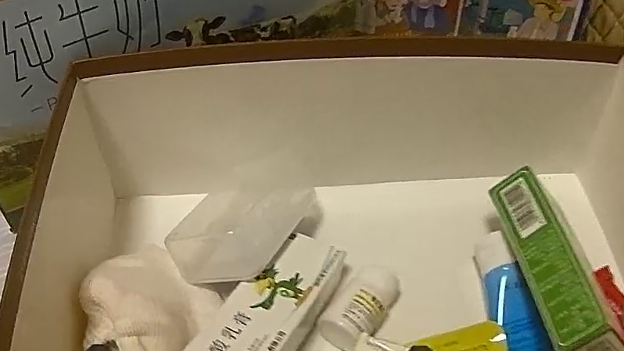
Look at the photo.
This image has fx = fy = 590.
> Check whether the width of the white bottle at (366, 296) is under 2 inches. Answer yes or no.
yes
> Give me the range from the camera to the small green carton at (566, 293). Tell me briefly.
10.6 inches from the camera.
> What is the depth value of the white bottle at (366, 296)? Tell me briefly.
The white bottle at (366, 296) sits about 12.9 inches away.
